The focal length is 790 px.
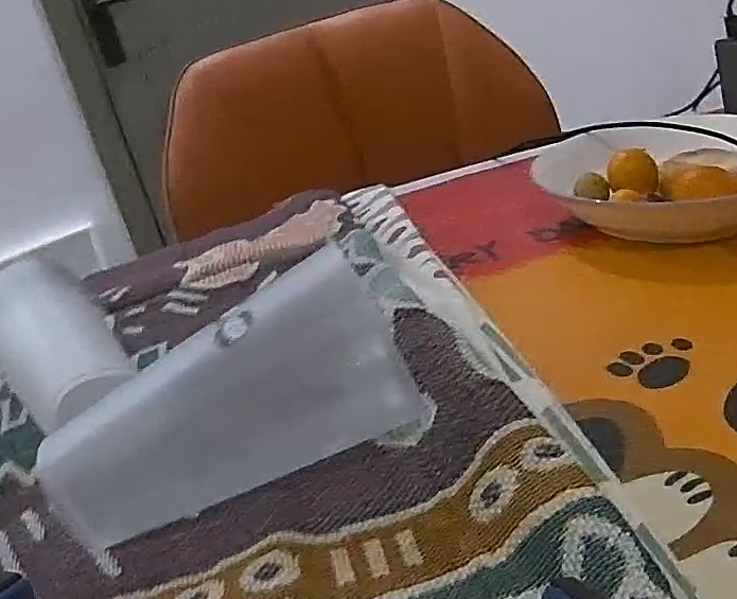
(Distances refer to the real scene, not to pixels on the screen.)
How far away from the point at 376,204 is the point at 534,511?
413 millimetres

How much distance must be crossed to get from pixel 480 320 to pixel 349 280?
0.461ft

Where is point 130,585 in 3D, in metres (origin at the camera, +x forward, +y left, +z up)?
(0.282, 0.091, -0.110)

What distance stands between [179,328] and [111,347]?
0.122m

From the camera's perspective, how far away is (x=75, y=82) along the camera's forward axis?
5.489ft

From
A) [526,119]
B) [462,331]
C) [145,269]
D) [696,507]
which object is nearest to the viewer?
[696,507]

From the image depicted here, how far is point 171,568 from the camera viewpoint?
28.7 centimetres

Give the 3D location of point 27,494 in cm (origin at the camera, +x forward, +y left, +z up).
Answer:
(36.3, 17.1, -9.6)

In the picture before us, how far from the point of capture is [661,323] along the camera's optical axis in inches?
15.00

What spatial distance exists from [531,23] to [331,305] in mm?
1264

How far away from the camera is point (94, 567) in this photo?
29.8 centimetres

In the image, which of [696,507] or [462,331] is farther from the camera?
[462,331]

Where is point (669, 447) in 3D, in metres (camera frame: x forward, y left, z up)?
(0.294, -0.120, -0.055)

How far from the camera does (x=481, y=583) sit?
0.782 ft

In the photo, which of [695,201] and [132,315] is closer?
[695,201]

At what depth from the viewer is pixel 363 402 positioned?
11.97 inches

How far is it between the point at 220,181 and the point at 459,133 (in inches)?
11.34

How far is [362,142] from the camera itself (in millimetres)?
942

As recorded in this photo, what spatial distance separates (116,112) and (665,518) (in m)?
1.687

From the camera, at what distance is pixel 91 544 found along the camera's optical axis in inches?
11.88

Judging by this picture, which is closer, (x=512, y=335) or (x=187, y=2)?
(x=512, y=335)

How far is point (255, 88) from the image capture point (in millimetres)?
903

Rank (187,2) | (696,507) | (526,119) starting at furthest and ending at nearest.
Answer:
(187,2) > (526,119) > (696,507)
